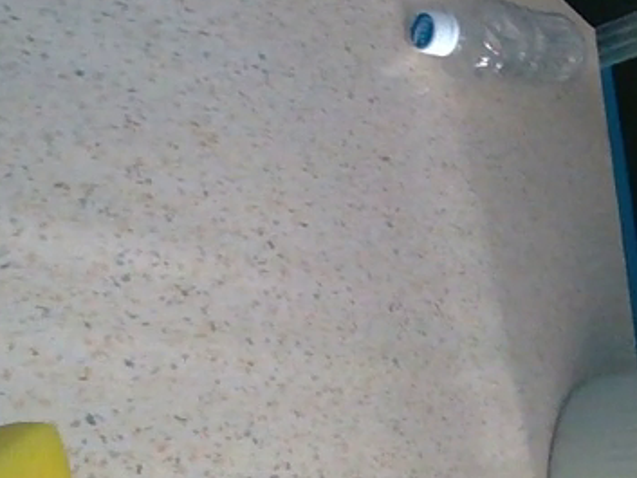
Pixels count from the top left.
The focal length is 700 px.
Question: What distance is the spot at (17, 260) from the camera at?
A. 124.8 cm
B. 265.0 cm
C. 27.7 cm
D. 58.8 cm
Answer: C

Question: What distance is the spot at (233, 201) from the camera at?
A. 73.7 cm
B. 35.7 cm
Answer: B

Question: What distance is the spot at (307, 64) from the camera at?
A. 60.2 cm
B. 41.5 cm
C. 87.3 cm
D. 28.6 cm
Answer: B

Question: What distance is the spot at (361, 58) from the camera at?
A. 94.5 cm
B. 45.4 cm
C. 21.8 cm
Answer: B

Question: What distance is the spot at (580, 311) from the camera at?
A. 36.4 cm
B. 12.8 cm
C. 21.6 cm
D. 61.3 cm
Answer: D

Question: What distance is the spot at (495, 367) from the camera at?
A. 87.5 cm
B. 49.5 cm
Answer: B

